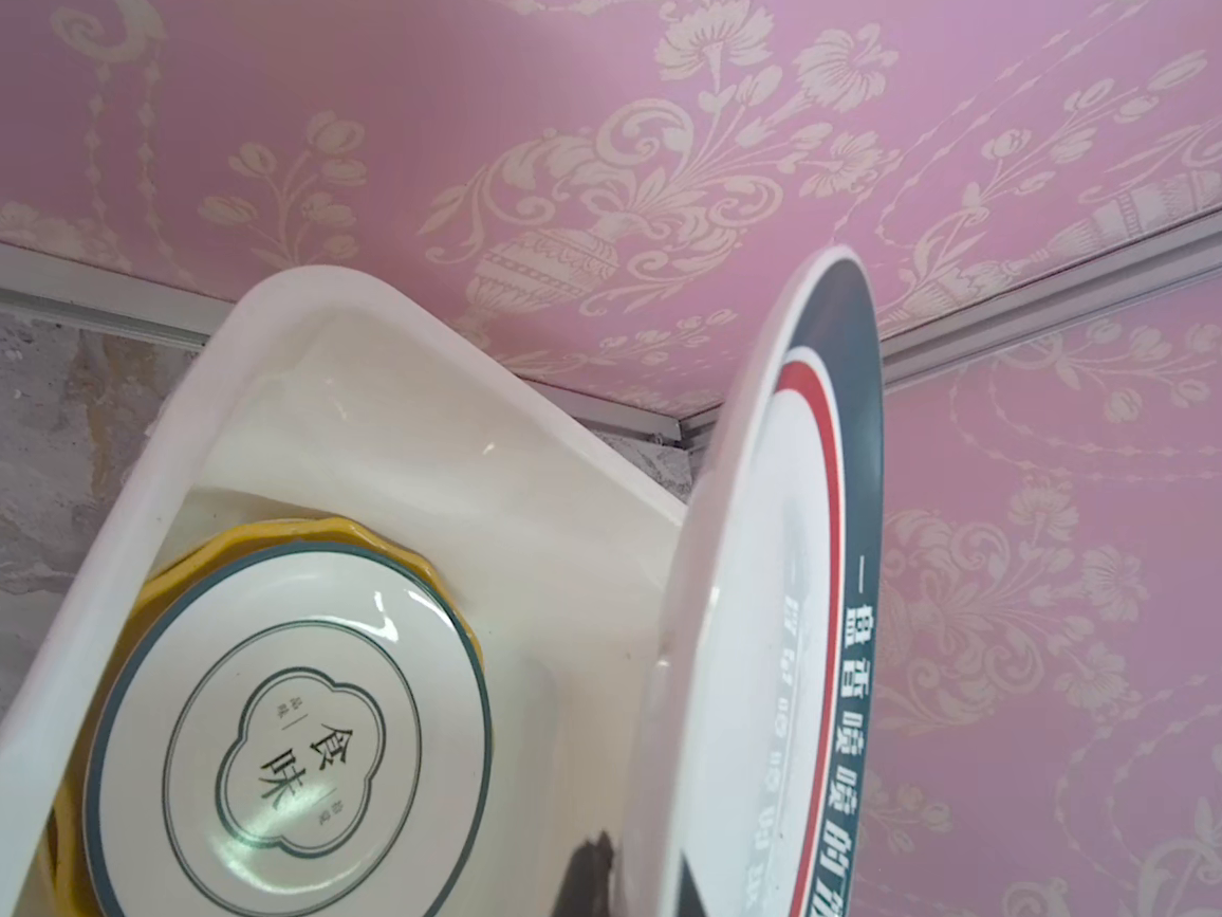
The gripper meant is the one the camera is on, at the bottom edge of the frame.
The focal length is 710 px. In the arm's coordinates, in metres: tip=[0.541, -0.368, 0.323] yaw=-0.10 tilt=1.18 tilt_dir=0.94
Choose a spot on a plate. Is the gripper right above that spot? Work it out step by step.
Plate: pixel (291, 758)
Where the gripper would land: (55, 859)
Offset right in the picture: about 0.079 m
Offset up in the picture: about 0.036 m
Picture right, in the arm's axes = (cos(yaw), sin(yaw)) = (cos(-0.10), sin(-0.10)) = (0.995, -0.100)
Picture up, in the arm's axes = (-sin(yaw), cos(yaw)) = (0.100, 0.995)
Move = offset right * picture right + offset up * picture up = 0.079 * (0.995, -0.100) + 0.036 * (0.100, 0.995) = (0.082, 0.028) m
Target = tip + move = (0.541, -0.368) + (0.082, 0.028) = (0.623, -0.340) m
Distance to move = sqrt(0.082^2 + 0.028^2) = 0.087 m
Lined up (within 0.02 m)? 0.087 >= 0.02, so no
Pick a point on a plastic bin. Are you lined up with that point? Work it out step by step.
Plastic bin: pixel (333, 410)
Where the gripper would land: (55, 859)
Offset right in the picture: about 0.021 m
Offset up in the picture: about 0.139 m
Picture right, in the arm's axes = (cos(yaw), sin(yaw)) = (cos(-0.10), sin(-0.10)) = (0.995, -0.100)
Picture up, in the arm's axes = (-sin(yaw), cos(yaw)) = (0.100, 0.995)
Move = offset right * picture right + offset up * picture up = 0.021 * (0.995, -0.100) + 0.139 * (0.100, 0.995) = (0.035, 0.136) m
Target = tip + move = (0.541, -0.368) + (0.035, 0.136) = (0.576, -0.232) m
Distance to move = sqrt(0.035^2 + 0.136^2) = 0.140 m
Lined up (within 0.02 m)? 0.140 >= 0.02, so no
